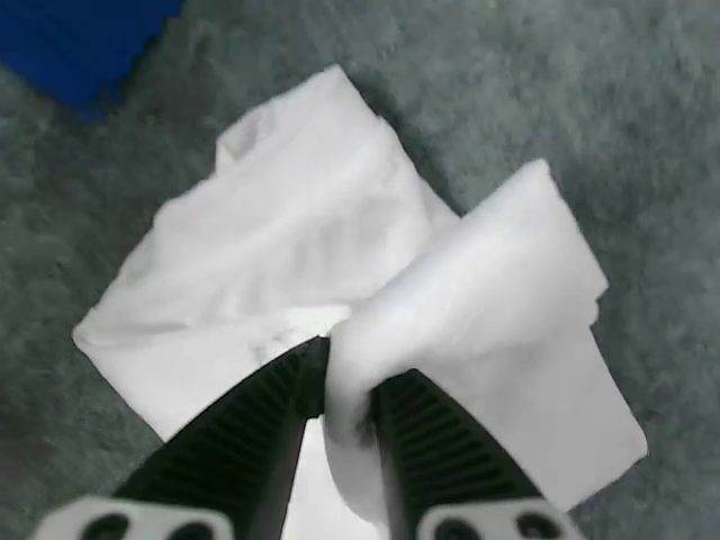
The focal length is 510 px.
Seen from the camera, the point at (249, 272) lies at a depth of seventeen centimetres.
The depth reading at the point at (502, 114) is seventeen centimetres.
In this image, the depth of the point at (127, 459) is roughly eighteen centimetres.
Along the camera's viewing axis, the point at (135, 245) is seventeen centimetres out.
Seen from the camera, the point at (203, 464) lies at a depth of nine centimetres.
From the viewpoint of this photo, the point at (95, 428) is eighteen centimetres away.
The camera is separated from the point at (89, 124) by sixteen centimetres.
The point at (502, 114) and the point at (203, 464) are fourteen centimetres apart.
